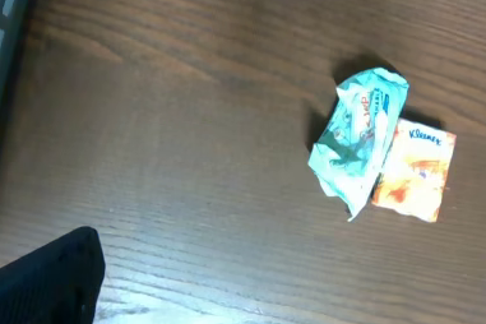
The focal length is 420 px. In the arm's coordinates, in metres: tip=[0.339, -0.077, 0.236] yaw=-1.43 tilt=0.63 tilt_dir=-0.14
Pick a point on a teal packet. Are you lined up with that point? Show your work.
Teal packet: pixel (351, 148)
Where the gripper would land if lowered vertically: (233, 192)
Gap right in the picture ≈ 0.087 m
Gap up in the picture ≈ 0.035 m
Picture right, in the arm's axes = (cos(yaw), sin(yaw)) = (cos(-1.43), sin(-1.43)) = (0.140, -0.990)
Picture up, in the arm's axes = (-sin(yaw), cos(yaw)) = (0.990, 0.140)
Move = gap right × picture right + gap up × picture up = 0.087 × (0.140, -0.990) + 0.035 × (0.990, 0.140) = (0.047, -0.081) m
New position = tip + move = (0.339, -0.077) + (0.047, -0.081) = (0.386, -0.158) m
Length of the move = √(0.047² + (-0.081)²) = 0.094 m
Lined up (within 0.02 m)? 0.094 ≥ 0.02, so no
